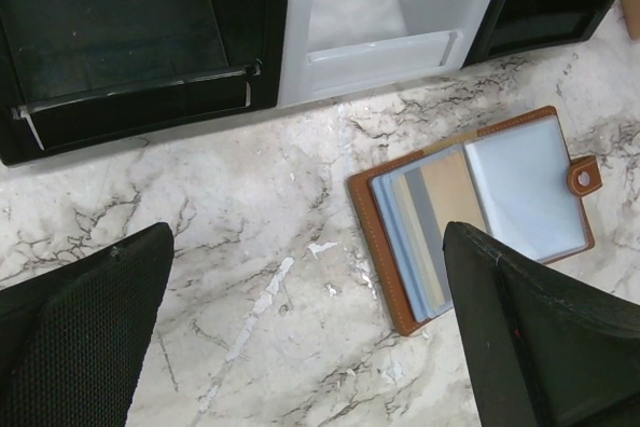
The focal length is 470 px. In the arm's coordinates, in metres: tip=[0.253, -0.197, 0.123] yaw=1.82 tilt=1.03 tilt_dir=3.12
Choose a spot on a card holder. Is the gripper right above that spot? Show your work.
Card holder: at (530, 183)
Going straight down, the gripper lands at: (230, 227)
Offset right in the image ≈ 0.190 m
Offset up in the image ≈ 0.027 m
Image right, in the arm's axes = (cos(yaw), sin(yaw)) = (cos(1.82), sin(1.82)) = (-0.247, 0.969)
Image up, in the arm's axes = (-sin(yaw), cos(yaw)) = (-0.969, -0.247)
Move = offset right * image right + offset up * image up = 0.190 * (-0.247, 0.969) + 0.027 * (-0.969, -0.247) = (-0.073, 0.177) m
Target = tip + move = (0.253, -0.197) + (-0.073, 0.177) = (0.180, -0.020) m
Length of the move = sqrt((-0.073)^2 + 0.177^2) = 0.191 m
Lined up (within 0.02 m)? 0.191 >= 0.02, so no
